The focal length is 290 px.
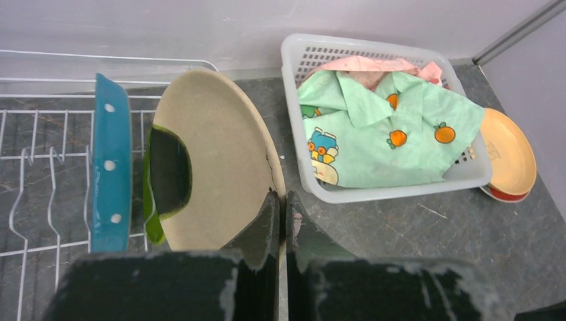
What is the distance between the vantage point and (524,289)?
55.3 cm

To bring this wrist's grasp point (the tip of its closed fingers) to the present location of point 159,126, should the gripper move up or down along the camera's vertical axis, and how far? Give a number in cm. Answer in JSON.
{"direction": "up", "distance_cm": 4.4}

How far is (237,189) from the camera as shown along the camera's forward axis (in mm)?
181

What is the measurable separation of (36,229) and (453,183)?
22.16 inches

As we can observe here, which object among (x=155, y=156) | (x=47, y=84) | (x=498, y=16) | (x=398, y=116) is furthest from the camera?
(x=498, y=16)

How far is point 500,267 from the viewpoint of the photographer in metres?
0.554

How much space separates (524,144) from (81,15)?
847 millimetres

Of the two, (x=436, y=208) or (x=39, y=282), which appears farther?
(x=436, y=208)

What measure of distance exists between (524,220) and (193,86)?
0.746m

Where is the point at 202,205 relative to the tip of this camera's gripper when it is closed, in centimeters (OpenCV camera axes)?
(-5.8, 1.3, 5.5)

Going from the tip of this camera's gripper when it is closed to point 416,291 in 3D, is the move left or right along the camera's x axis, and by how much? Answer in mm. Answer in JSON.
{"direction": "right", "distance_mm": 16}

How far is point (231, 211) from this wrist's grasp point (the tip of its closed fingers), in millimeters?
51

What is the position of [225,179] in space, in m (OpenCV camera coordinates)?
(-0.041, 0.012, 0.188)

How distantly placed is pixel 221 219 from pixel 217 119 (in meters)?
0.066

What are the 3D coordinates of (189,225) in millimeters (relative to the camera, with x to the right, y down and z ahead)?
(-71, 46, 210)

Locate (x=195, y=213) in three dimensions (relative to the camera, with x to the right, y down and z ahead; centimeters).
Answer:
(-6.6, 3.8, 20.8)

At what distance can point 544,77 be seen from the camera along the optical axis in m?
0.679

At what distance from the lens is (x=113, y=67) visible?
1.378ft

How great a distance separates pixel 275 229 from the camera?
98 millimetres

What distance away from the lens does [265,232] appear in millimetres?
92

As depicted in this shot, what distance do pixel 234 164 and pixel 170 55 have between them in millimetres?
343

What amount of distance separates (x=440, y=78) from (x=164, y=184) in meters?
0.538

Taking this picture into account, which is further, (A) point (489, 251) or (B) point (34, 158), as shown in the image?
(A) point (489, 251)

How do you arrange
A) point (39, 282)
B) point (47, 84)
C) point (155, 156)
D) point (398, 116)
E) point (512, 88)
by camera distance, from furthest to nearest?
point (512, 88)
point (398, 116)
point (47, 84)
point (39, 282)
point (155, 156)

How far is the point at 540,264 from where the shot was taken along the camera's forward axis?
0.591 meters

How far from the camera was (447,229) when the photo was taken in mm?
542

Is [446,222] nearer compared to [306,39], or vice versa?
[306,39]
